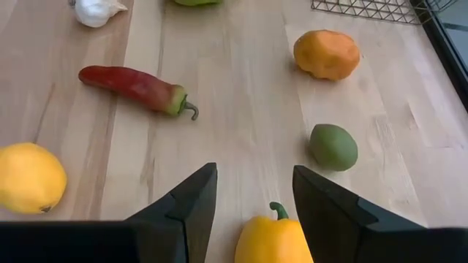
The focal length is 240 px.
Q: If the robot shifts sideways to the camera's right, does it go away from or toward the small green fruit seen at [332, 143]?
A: toward
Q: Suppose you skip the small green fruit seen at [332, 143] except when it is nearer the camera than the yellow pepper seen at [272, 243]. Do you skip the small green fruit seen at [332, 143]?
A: yes
